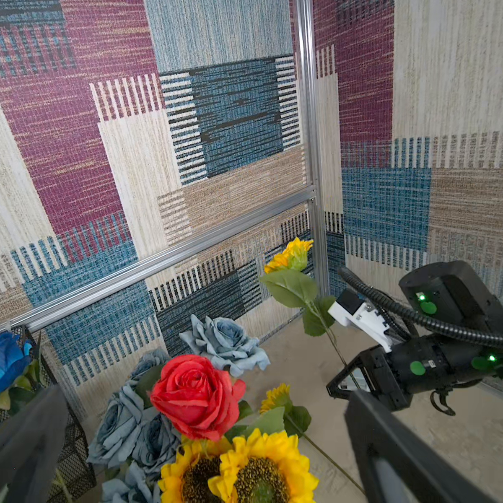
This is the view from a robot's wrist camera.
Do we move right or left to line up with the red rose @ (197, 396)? left
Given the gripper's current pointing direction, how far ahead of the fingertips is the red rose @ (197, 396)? around 10.2 cm
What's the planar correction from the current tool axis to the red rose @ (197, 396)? left 1.4 cm and down 13.5 cm
